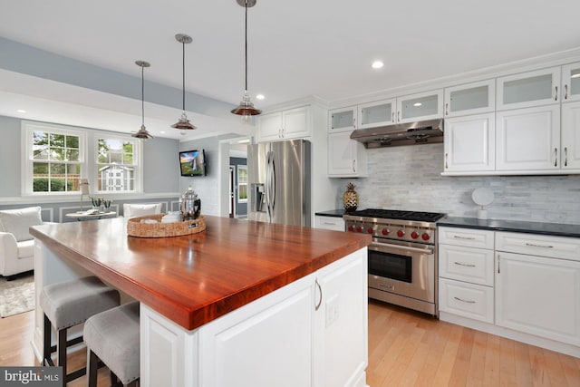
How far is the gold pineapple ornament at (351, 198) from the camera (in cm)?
375.4
